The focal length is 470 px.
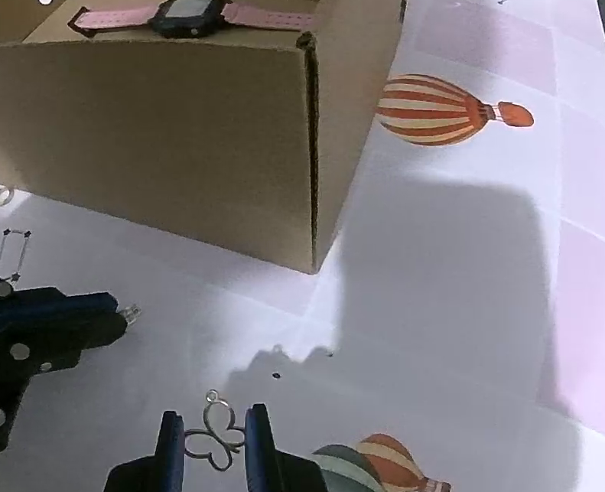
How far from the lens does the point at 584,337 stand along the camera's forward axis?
18.2 cm

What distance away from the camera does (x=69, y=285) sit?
200 millimetres

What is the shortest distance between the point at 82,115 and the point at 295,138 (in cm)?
7.6

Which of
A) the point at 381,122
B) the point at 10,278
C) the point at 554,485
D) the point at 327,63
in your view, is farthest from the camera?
the point at 381,122

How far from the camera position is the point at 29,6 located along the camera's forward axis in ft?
1.02

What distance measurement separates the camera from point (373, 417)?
16.7cm

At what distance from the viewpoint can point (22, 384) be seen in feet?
0.42

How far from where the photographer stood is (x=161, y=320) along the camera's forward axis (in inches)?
7.48

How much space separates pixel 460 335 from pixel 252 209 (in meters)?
0.10

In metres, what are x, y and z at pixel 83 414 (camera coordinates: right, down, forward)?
(-0.088, 0.068, 0.168)

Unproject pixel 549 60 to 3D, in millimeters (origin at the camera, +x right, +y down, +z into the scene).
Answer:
(179, -134, 281)

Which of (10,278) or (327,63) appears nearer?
(327,63)

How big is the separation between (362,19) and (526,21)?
239 mm

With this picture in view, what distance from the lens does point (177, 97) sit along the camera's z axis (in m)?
0.13

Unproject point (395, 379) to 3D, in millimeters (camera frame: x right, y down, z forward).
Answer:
(37, 50, 175)

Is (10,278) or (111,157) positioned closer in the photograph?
(111,157)

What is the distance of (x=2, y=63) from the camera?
0.13 metres

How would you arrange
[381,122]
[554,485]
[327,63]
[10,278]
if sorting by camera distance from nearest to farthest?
1. [327,63]
2. [554,485]
3. [10,278]
4. [381,122]

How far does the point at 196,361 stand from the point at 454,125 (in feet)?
0.59

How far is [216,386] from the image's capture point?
0.17m

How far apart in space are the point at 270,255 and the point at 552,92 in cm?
21.7

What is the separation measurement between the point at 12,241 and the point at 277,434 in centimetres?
17.0
